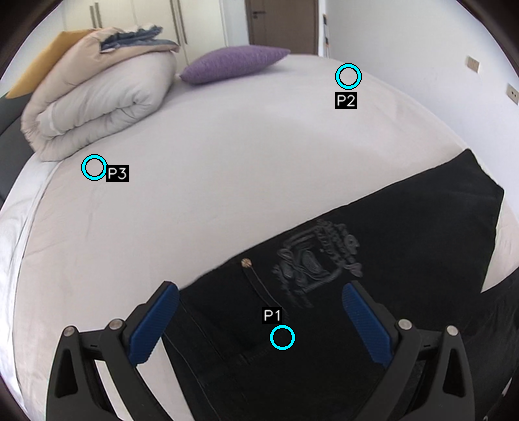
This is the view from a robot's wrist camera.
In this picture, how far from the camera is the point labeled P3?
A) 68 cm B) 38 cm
B
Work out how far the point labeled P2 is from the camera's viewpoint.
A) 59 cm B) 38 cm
A
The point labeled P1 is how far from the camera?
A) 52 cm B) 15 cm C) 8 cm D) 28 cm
B
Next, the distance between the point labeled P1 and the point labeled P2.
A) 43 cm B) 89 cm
B
